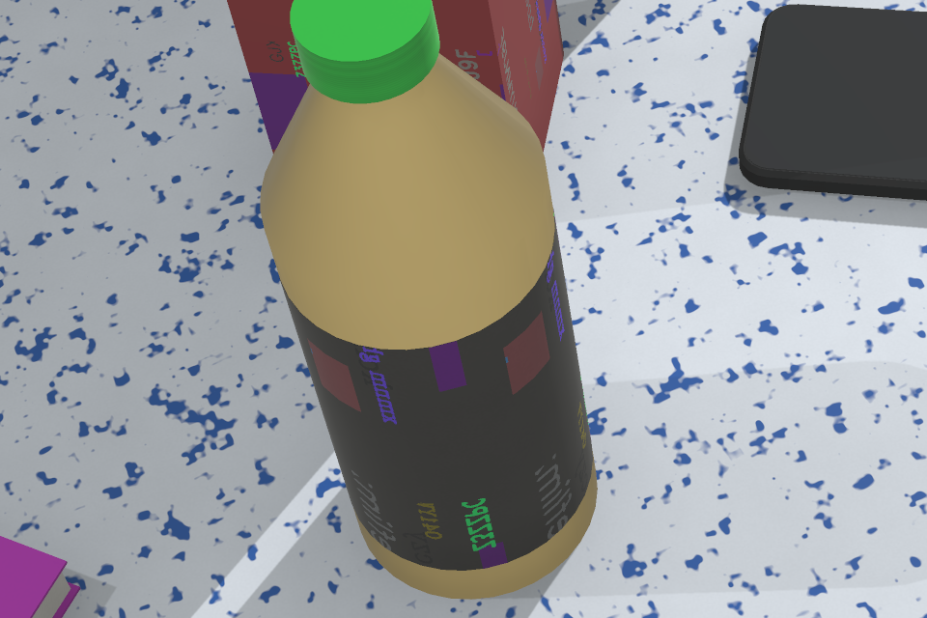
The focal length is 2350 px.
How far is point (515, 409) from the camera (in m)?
0.562
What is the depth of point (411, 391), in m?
0.546
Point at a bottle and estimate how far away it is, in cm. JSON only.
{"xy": [430, 303], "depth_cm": 52.0}
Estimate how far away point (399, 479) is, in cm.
57.9
